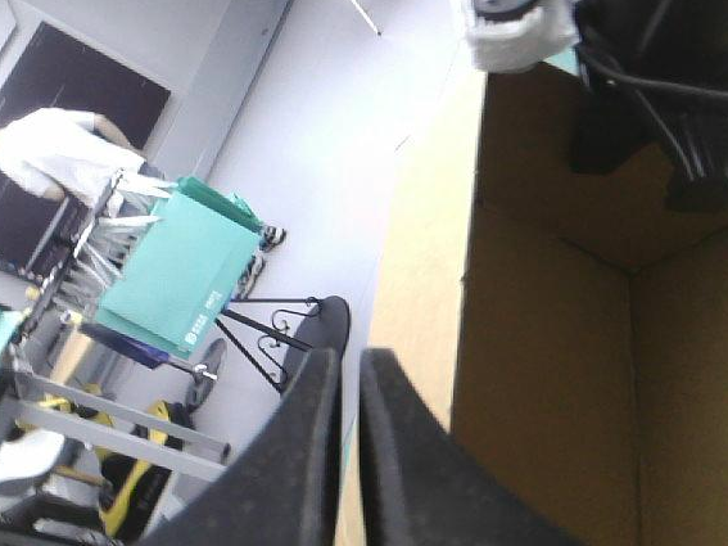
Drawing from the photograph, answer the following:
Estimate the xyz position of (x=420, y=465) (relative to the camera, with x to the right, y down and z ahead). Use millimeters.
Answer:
(7, 23, 80)

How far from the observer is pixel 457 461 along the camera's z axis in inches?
3.22

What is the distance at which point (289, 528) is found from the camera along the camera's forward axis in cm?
6.6

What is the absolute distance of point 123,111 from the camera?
5.074 m

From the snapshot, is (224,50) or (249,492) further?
(224,50)

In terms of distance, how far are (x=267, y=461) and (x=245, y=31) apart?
5634 mm

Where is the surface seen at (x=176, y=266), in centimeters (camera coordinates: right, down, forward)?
(-89.6, -3.1, 302.3)

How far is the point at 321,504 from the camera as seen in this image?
0.241ft

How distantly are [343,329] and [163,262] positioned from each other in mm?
1038

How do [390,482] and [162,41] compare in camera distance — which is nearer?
[390,482]

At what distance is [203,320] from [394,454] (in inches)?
123.44

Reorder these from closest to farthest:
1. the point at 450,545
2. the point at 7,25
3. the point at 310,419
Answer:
the point at 450,545
the point at 310,419
the point at 7,25

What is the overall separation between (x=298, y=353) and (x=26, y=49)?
12.233 feet

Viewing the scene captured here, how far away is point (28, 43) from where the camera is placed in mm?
4789

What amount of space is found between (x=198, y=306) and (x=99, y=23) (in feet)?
10.144

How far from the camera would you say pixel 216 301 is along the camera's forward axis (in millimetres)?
3105

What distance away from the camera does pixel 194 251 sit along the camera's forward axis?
9.898 feet

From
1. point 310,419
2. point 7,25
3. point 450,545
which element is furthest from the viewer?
point 7,25

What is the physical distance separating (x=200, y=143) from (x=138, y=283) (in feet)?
8.504

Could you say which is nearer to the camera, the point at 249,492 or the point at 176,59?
the point at 249,492

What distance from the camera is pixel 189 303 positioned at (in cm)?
309.7

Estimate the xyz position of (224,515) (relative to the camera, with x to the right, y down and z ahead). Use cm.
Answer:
(-1.5, 2.5, 6.8)

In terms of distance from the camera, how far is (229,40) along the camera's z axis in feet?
17.083
